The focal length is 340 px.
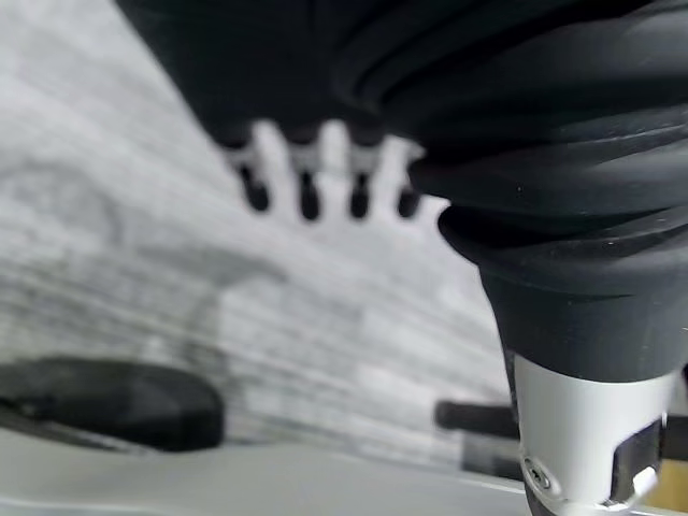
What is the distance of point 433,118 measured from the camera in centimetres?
6.6

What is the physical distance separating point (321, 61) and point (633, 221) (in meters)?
0.073

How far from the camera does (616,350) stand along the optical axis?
7.6 centimetres

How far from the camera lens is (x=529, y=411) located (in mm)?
99

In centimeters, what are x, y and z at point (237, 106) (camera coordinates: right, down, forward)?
(-3.1, -4.7, 9.3)

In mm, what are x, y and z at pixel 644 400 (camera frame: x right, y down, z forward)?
(71, 30, 82)

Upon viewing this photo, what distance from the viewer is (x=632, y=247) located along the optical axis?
0.061 m

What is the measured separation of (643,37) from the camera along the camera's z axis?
0.044 m

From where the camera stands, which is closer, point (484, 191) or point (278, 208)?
point (484, 191)

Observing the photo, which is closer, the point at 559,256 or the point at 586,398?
the point at 559,256

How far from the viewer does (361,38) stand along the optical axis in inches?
2.46

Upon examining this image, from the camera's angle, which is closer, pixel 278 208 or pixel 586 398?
pixel 586 398

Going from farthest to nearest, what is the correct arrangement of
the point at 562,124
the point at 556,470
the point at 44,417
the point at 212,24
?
the point at 44,417
the point at 556,470
the point at 212,24
the point at 562,124

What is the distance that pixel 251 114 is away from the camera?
0.096 metres

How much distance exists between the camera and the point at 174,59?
86 millimetres

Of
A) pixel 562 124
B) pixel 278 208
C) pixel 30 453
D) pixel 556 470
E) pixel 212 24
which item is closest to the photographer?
pixel 562 124

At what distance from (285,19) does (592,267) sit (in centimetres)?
8.0

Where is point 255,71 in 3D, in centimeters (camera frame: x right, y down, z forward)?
(-2.5, -5.4, 8.8)

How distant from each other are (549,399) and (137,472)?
0.483 feet

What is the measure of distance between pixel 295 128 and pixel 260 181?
0.048 meters

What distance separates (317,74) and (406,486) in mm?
175

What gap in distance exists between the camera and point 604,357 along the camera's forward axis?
77mm
